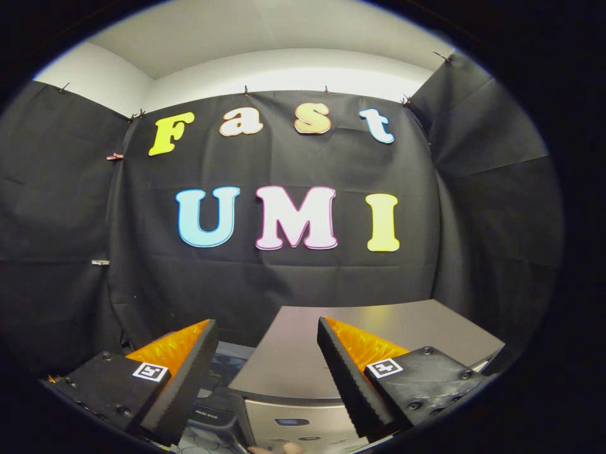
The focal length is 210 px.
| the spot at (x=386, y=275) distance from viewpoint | 870 millimeters |
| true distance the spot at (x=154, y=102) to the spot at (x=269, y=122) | 1087 millimeters |
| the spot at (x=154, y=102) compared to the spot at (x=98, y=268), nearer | The spot at (x=98, y=268) |
